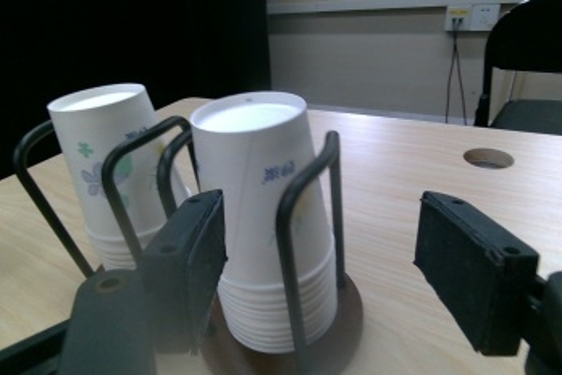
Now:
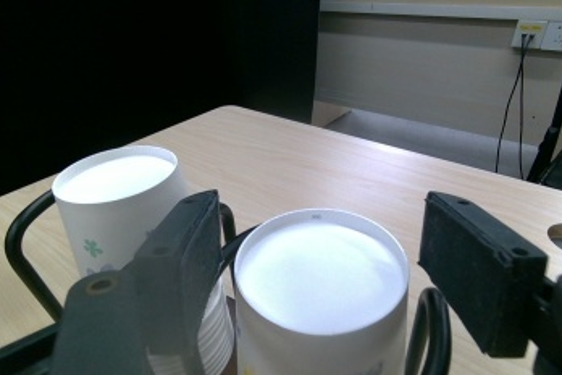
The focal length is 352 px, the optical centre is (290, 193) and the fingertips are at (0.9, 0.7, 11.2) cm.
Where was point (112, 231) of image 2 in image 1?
[99, 134]
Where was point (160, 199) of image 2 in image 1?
[135, 109]
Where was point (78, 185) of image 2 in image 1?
[70, 106]
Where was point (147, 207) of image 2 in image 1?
[125, 114]
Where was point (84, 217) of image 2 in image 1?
[77, 122]
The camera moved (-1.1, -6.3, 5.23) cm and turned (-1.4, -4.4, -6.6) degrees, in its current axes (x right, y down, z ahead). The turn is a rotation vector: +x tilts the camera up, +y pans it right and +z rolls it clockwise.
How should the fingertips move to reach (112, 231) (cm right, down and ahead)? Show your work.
Match in image 1: (99, 134)
Lens distortion: small
With the camera's turn undone = (99, 134) rotated by (1.4, 4.4, 6.6) degrees = (140, 108)
Parallax in y = 108 − 231 = -123 px
Pixels from centre = 108 − 193 = -85 px
Depth = (focal length × move down − pixels from centre × move ahead) / parallax = (352 × (-6.3) − (-85) × 5.23) / (-123) = (-2217.6 − (-444.55)) / (-123) = -1773.05 / (-123) = 14.4 cm
Right of the camera = (x − centre x) × depth / focal length = (112 − 290) × 14.4 / 352 = -7.3 cm
Down from the camera = (y − centre y) × depth / focal length = (231 − 193) × 14.4 / 352 = 1.6 cm
From the fingertips = (right, down, depth) − fingertips = (-7.3, 1.6, 14.4) − (0.9, 0.7, 11.2) = (-8.2, 0.9, 3.2) cm
Would the fingertips close on that exact spot? no
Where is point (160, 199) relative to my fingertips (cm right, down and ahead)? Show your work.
Match in image 1: (135, 109)
Lens distortion: small
With the camera's turn undone = (135, 109) rotated by (1.4, 4.4, 6.6) degrees = (176, 87)
Parallax in y = 87 − 199 = -112 px
Pixels from centre = 87 − 193 = -106 px
Depth = (focal length × move down − pixels from centre × move ahead) / parallax = (352 × (-6.3) − (-106) × 5.23) / (-112) = (-2217.6 − (-554.38)) / (-112) = -1663.22 / (-112) = 14.9 cm
Right of the camera = (x − centre x) × depth / focal length = (160 − 290) × 14.9 / 352 = -5.5 cm
Down from the camera = (y − centre y) × depth / focal length = (199 − 193) × 14.9 / 352 = 0.3 cm
From the fingertips = (right, down, depth) − fingertips = (-5.5, 0.3, 14.9) − (0.9, 0.7, 11.2) = (-6.4, -0.4, 3.7) cm
Would the fingertips close on that exact spot? no
